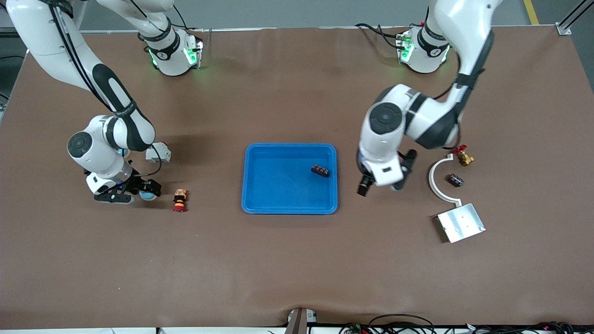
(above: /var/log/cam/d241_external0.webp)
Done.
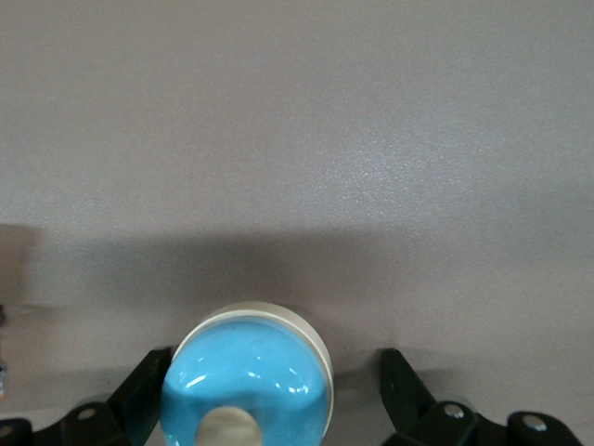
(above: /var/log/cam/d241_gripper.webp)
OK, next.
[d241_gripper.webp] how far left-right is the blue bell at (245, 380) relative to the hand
Left 0.7 cm
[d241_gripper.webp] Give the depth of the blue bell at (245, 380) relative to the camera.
About 11.5 cm
